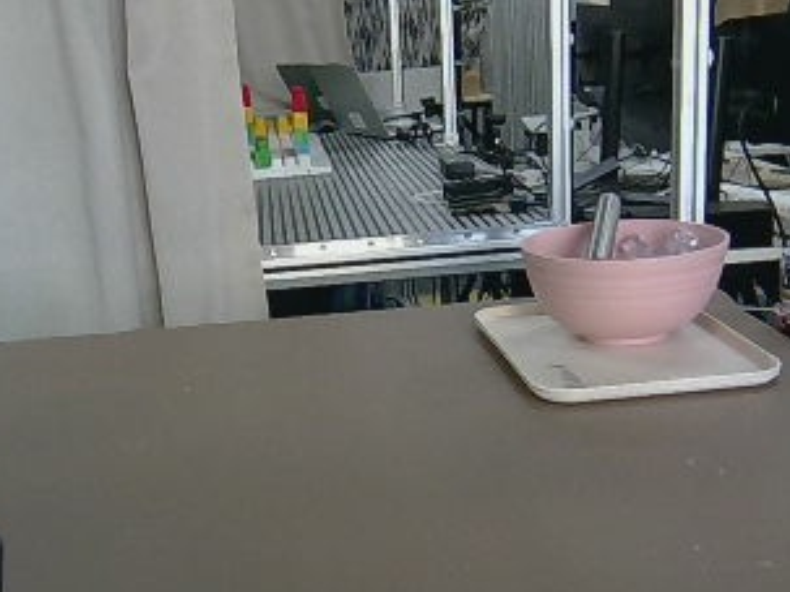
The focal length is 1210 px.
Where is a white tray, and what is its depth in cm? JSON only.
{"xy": [700, 358], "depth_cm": 110.3}
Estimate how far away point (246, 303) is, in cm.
198.2
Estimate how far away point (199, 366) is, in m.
1.222
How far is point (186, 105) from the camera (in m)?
1.886
